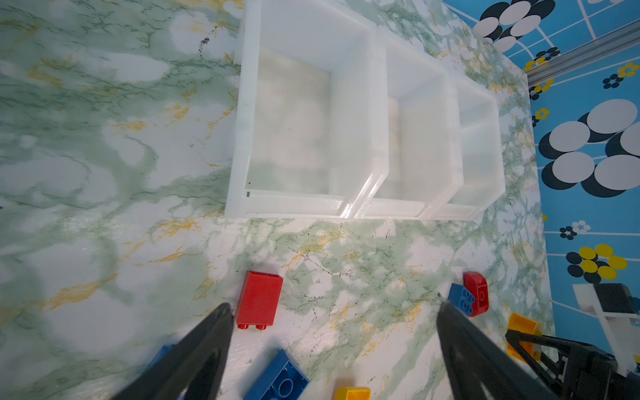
Relative to the gripper in the camera image, which side does the red lego at pixel <263, 285> occupy, right or left? Format: JSON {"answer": "left"}
In top-left-origin pixel coordinates, is the y of the red lego at pixel <263, 285> minus the y of the blue brick at pixel <281, 382> negative or positive? Format: JSON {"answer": "negative"}
